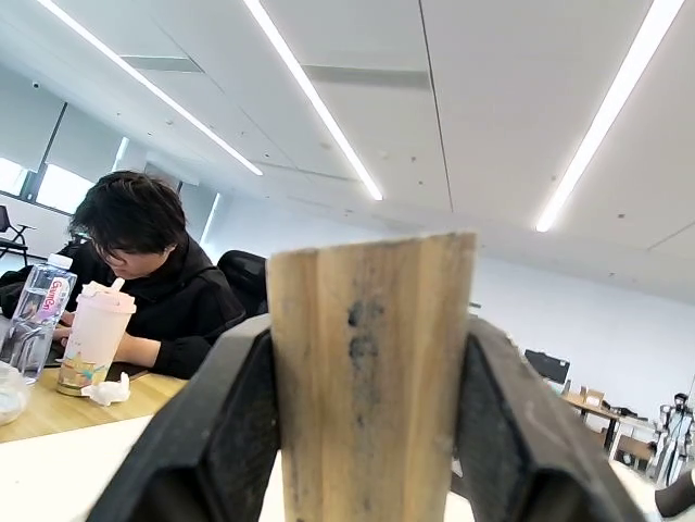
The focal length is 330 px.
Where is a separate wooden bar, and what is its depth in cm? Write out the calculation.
Position in the image: (370, 315)
Edges: (277, 377), (458, 377)
Span in pixels = 458 - 277 = 181 px
Physical span ≈ 4.1 cm
Depth = focal length × physical span / span in pixels = 330 × 4.1 / 181 = 7.5 cm
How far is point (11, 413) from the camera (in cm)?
43.6
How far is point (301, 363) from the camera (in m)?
0.07
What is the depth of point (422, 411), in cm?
7.3
